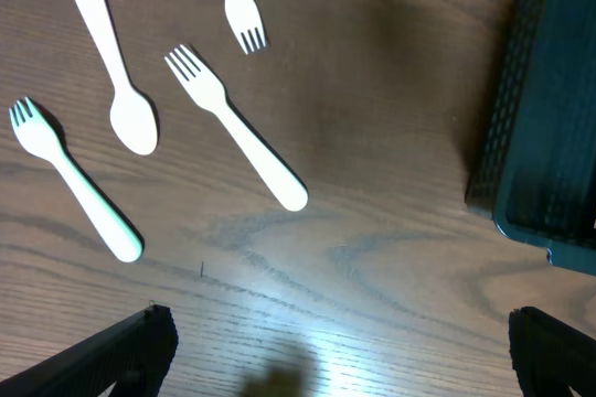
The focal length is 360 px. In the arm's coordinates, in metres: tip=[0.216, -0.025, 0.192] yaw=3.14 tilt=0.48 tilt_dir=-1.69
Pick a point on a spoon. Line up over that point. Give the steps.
Spoon: at (131, 116)
Going straight down, the gripper lands at: (321, 244)
Error right in the picture: about -0.155 m
Error up in the picture: about 0.104 m
Picture right, in the arm's axes = (cos(yaw), sin(yaw)) = (cos(3.14), sin(3.14)) = (-1.000, 0.002)
Picture up, in the arm's axes = (-sin(yaw), cos(yaw)) = (-0.002, -1.000)
Move = error right * picture right + error up * picture up = -0.155 * (-1.000, 0.002) + 0.104 * (-0.002, -1.000) = (0.155, -0.104) m
Target = tip + move = (0.216, -0.025) + (0.155, -0.104) = (0.371, -0.129) m
Length of the move = sqrt(0.155^2 + (-0.104)^2) = 0.187 m
Lined up to begin with (within 0.02 m)? 0.187 >= 0.02, so no
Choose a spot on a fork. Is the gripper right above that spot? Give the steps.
Fork: at (203, 86)
Going straight down, the gripper lands at: (321, 244)
Error right in the picture: about -0.097 m
Error up in the picture: about 0.129 m
Picture right, in the arm's axes = (cos(yaw), sin(yaw)) = (cos(3.14), sin(3.14)) = (-1.000, 0.002)
Picture up, in the arm's axes = (-sin(yaw), cos(yaw)) = (-0.002, -1.000)
Move = error right * picture right + error up * picture up = -0.097 * (-1.000, 0.002) + 0.129 * (-0.002, -1.000) = (0.097, -0.129) m
Target = tip + move = (0.216, -0.025) + (0.097, -0.129) = (0.313, -0.154) m
Length of the move = sqrt(0.097^2 + (-0.129)^2) = 0.161 m
Lined up (within 0.02 m)? 0.161 >= 0.02, so no
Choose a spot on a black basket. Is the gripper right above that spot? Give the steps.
Black basket: at (578, 182)
Going straight down, the gripper lands at: (321, 244)
Error right in the picture: about 0.218 m
Error up in the picture: about 0.053 m
Picture right, in the arm's axes = (cos(yaw), sin(yaw)) = (cos(3.14), sin(3.14)) = (-1.000, 0.002)
Picture up, in the arm's axes = (-sin(yaw), cos(yaw)) = (-0.002, -1.000)
Move = error right * picture right + error up * picture up = 0.218 * (-1.000, 0.002) + 0.053 * (-0.002, -1.000) = (-0.218, -0.053) m
Target = tip + move = (0.216, -0.025) + (-0.218, -0.053) = (-0.002, -0.078) m
Length of the move = sqrt((-0.218)^2 + (-0.053)^2) = 0.224 m
Lined up (within 0.02 m)? 0.224 >= 0.02, so no
